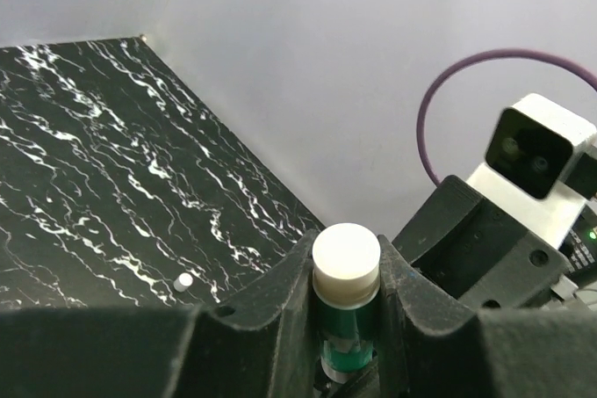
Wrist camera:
Query: I'd like to know the width of the small white round cap @ [347, 244]. (in centimetres) Number only.
Result: 1.6
Query: What's the z-distance of the small white round cap @ [347, 244] from the camera (centimetres)? Number only.
Result: 9.7
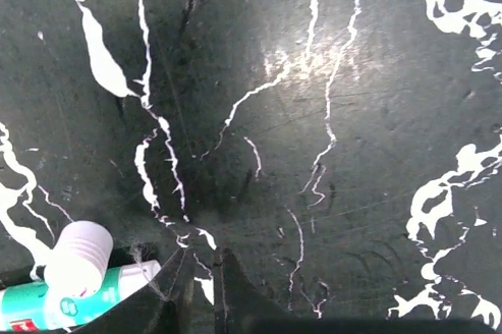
Query: I'd like to know the width of the white cap @ [75, 269]. (in centimetres) Number only.
Result: 2.0
Query: What's the z-distance of the white cap @ [75, 269] from the camera (centimetres)? Number only.
Result: 15.1
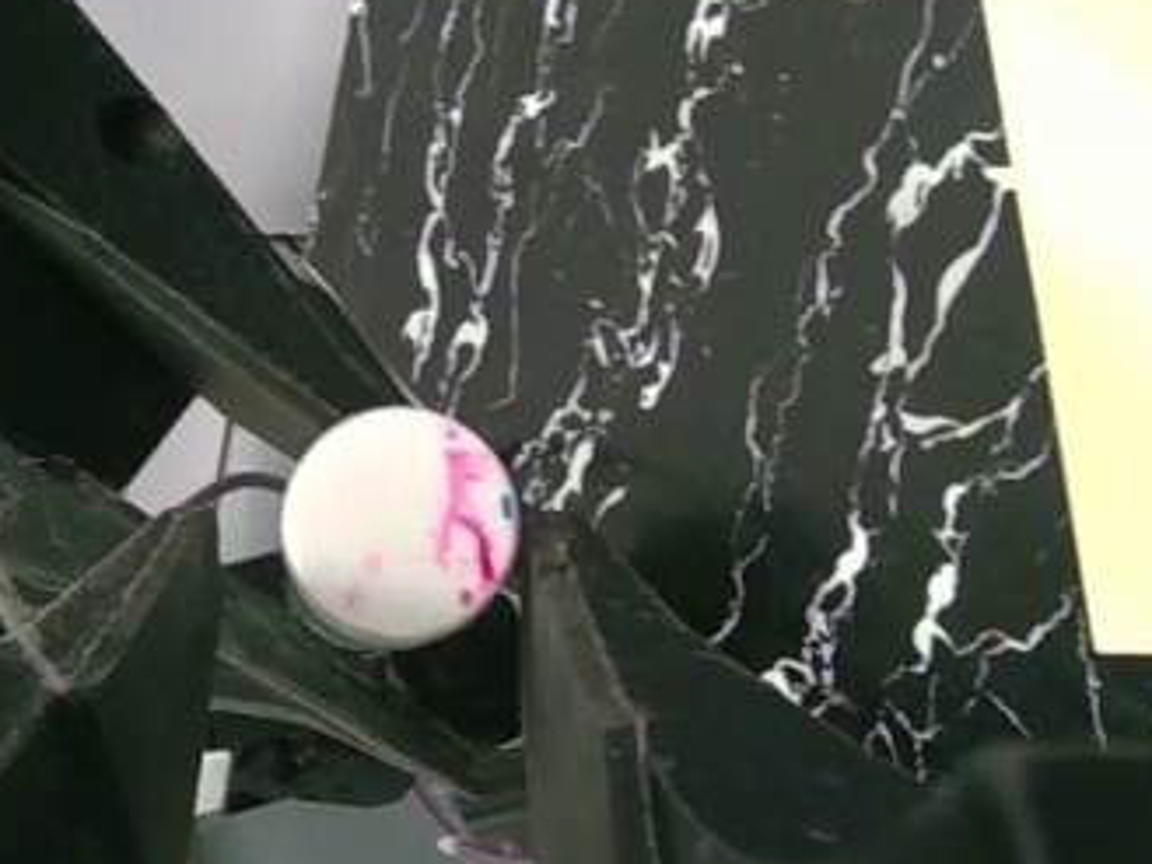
Query: What's the z-distance of the small white round cap @ [400, 501] from the camera (centimetres)? Number only.
Result: 13.5
